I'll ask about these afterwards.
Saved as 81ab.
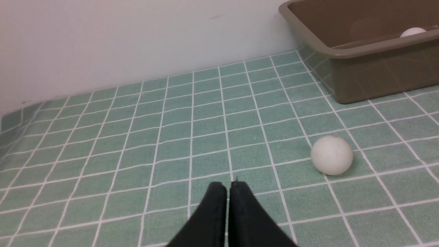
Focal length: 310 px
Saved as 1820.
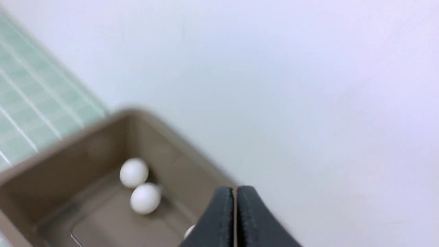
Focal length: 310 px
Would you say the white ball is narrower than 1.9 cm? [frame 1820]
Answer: no
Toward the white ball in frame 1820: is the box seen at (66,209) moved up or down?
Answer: up
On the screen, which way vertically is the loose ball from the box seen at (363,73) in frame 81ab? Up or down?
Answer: down
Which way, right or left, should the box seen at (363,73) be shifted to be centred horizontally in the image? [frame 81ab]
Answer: left
